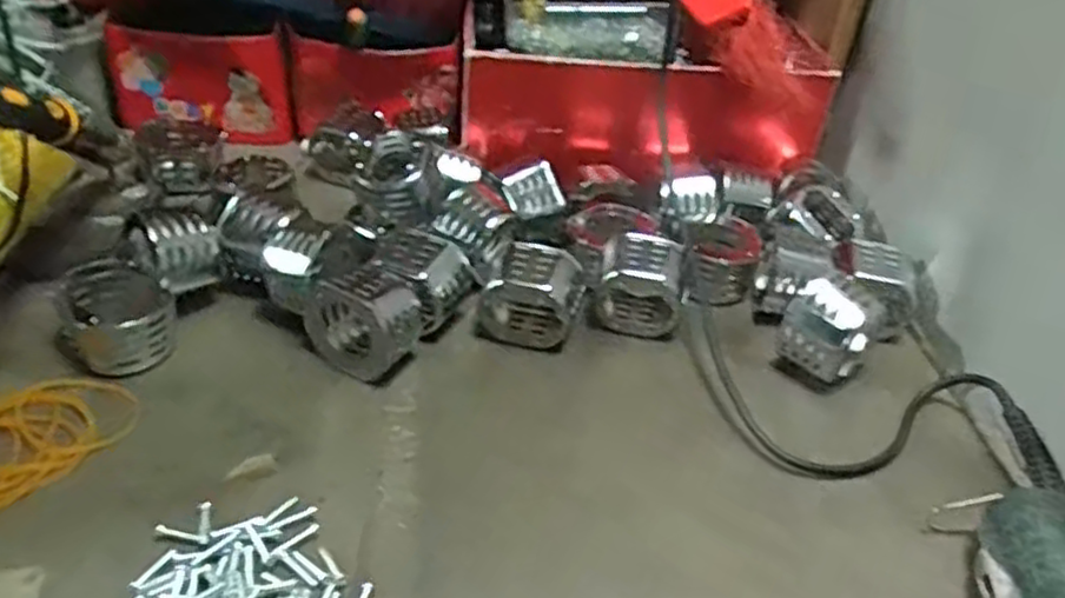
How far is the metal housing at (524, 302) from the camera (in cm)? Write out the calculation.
Edges: (531, 242), (531, 349)
True size ≈ 6.3 cm
Size in the image = 349 - 242 = 107 px
Focal length ≈ 830 px
Distance from the camera = focal length * true size / size in the image = 830 * 6.3 / 107 = 48.9 cm
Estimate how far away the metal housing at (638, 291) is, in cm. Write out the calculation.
Edges: (638, 232), (638, 337)
True size ≈ 6.4 cm
Size in the image = 337 - 232 = 105 px
Distance from the camera = focal length * true size / size in the image = 830 * 6.4 / 105 = 50.6 cm
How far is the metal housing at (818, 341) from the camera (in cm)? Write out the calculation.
Edges: (822, 276), (822, 391)
True size ≈ 6.6 cm
Size in the image = 391 - 276 = 115 px
Distance from the camera = focal length * true size / size in the image = 830 * 6.6 / 115 = 47.6 cm
